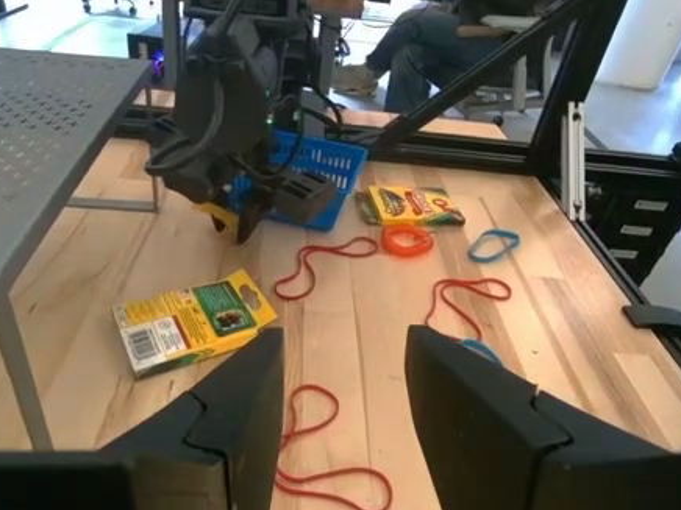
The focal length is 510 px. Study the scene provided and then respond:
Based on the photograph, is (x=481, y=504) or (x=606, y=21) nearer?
(x=481, y=504)

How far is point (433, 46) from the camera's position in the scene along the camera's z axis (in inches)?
81.79

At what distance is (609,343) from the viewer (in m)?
0.455

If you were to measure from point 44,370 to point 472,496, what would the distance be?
356 mm

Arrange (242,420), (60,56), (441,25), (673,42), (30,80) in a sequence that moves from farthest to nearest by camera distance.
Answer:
(673,42) → (441,25) → (60,56) → (30,80) → (242,420)

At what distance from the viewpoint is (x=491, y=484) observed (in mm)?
71

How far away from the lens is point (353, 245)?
20.66 inches

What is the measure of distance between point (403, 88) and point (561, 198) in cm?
165.7

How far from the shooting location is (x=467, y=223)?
1.942 ft

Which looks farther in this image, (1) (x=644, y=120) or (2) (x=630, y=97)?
(2) (x=630, y=97)

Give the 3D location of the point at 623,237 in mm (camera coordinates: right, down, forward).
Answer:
(416, -25, 773)

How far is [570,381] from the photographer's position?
411 millimetres

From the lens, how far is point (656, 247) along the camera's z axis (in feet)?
2.566

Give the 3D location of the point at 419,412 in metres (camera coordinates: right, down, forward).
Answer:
(0.015, 0.030, 0.097)

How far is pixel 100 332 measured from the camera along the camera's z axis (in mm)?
379

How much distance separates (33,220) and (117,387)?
0.510 feet

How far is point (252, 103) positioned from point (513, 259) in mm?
339

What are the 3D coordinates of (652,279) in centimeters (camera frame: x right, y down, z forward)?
(126.8, 10.3, 214.4)

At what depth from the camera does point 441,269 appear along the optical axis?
0.512 meters

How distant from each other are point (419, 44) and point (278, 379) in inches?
88.20

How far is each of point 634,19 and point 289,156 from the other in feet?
13.210

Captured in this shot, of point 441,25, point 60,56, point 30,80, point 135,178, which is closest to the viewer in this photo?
point 30,80

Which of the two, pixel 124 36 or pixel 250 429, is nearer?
pixel 250 429
